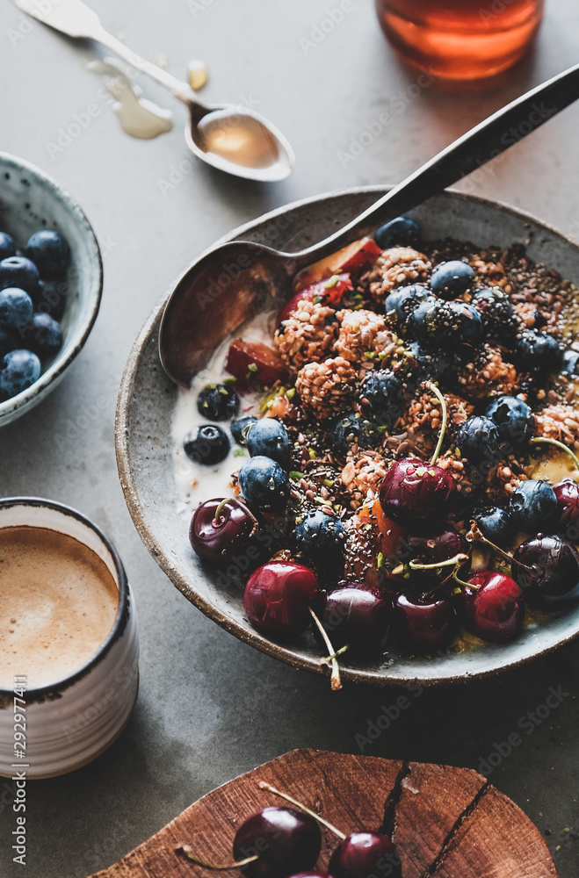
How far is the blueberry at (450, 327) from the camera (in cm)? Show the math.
Edge pixels: (409, 323), (482, 323)
Physical size ≈ 2.3 cm
Size in the image = 482 - 409 = 73 px
Focal length ≈ 1540 px
Depth = focal length · physical size / size in the image = 1540 · 2.3 / 73 = 48.5 cm
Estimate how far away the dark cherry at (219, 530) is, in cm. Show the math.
Edge pixels: (189, 530), (257, 530)
Physical size ≈ 2.1 cm
Size in the image = 257 - 189 = 68 px
Depth = focal length · physical size / size in the image = 1540 · 2.1 / 68 = 47.6 cm
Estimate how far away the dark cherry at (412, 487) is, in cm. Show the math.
Edge pixels: (379, 489), (455, 489)
Physical size ≈ 2.3 cm
Size in the image = 455 - 379 = 76 px
Depth = focal length · physical size / size in the image = 1540 · 2.3 / 76 = 46.6 cm
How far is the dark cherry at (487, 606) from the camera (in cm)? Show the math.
Edge pixels: (492, 571), (492, 642)
Physical size ≈ 2.1 cm
Size in the image = 642 - 571 = 71 px
Depth = focal length · physical size / size in the image = 1540 · 2.1 / 71 = 45.5 cm
